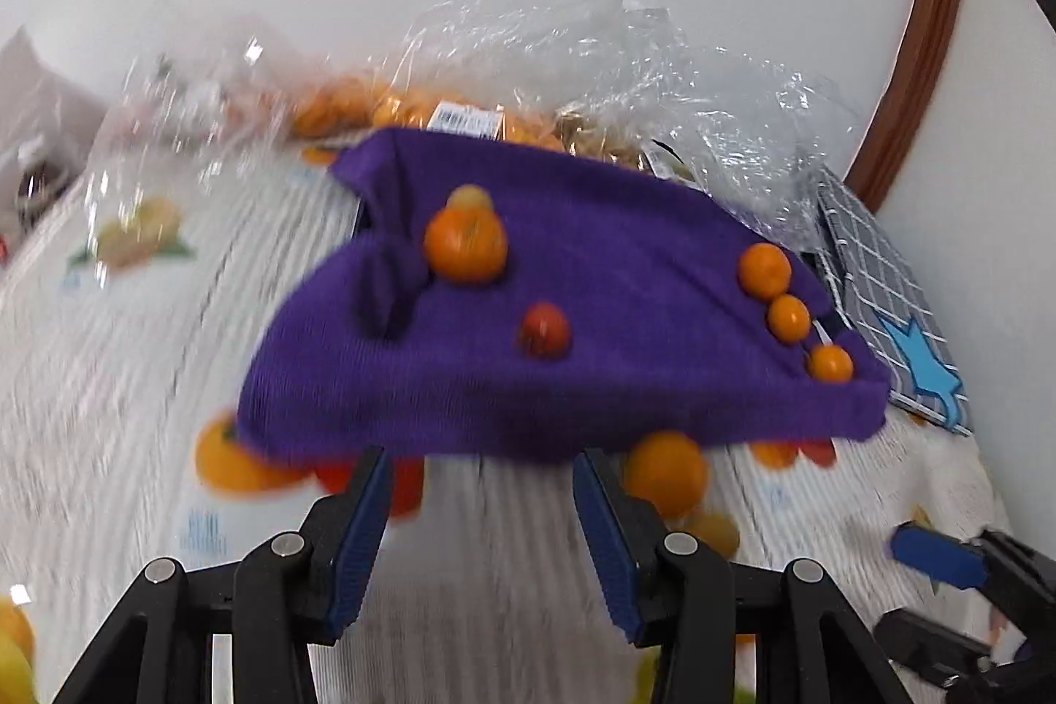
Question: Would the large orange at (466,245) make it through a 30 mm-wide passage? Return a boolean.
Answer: False

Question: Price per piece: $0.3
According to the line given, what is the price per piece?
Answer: $0.3 per piece

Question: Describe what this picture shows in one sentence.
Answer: A gripper with two fingers faces a table with a patterned cover, where a cloth holds several small round fruits and clear plastic bags lie behind it.

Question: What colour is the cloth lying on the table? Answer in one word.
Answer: Purple

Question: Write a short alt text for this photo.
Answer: Small round fruits rest on a cloth in front of a robot gripper.

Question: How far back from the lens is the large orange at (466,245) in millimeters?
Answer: Approx. 205 mm.

